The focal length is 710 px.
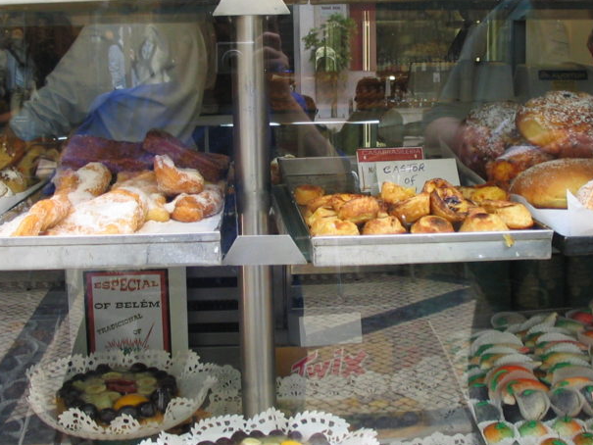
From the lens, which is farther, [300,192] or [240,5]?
[300,192]

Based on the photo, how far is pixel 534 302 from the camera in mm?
2725

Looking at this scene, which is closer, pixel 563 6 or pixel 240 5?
pixel 240 5

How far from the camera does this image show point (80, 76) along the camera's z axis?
274cm

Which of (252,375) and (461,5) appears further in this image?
(461,5)

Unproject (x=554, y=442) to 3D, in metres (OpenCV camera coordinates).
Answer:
(0.69, 0.59, 1.97)

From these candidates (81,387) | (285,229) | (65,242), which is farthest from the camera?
(81,387)

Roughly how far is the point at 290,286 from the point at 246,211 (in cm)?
70

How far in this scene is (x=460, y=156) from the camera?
2.15 m

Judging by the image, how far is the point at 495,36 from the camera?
2.88m

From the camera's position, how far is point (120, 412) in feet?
6.49

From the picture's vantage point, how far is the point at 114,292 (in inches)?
89.8

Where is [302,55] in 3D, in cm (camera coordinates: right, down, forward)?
(2, -66, 276)

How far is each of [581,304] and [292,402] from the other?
3.93 feet

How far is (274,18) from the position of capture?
1.55m

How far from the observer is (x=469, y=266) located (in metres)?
2.71

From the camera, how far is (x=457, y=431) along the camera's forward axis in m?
2.10

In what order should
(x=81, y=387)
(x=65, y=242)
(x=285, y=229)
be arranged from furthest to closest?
1. (x=81, y=387)
2. (x=285, y=229)
3. (x=65, y=242)

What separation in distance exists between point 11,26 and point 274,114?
4.36ft

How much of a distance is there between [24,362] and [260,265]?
116cm

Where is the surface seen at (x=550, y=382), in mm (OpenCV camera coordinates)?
(752, 472, 2155)

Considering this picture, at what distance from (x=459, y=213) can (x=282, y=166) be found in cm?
86

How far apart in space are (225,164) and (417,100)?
1121 millimetres
